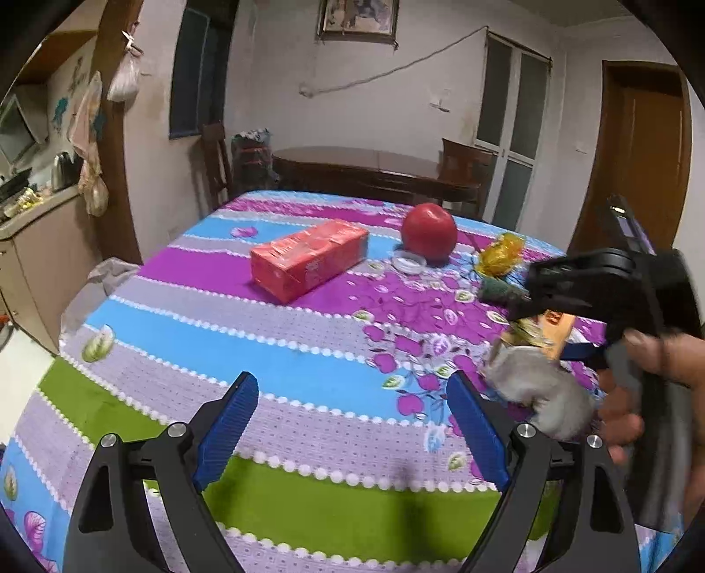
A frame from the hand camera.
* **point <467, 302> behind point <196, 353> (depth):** 97 mm
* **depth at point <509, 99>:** 1439 mm
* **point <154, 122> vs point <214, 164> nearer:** Point <154, 122>
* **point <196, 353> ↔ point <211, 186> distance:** 1608 mm
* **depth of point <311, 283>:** 252 mm
